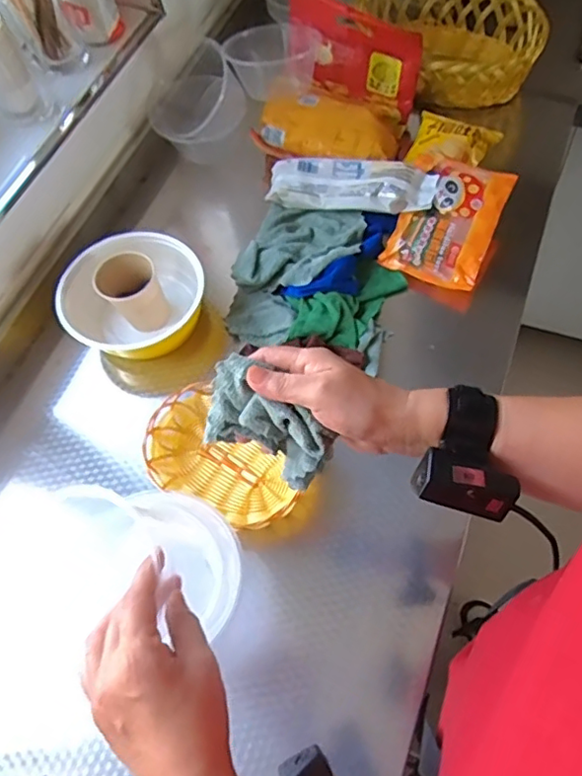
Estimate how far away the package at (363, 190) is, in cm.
80.7
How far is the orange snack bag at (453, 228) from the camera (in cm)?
78.2
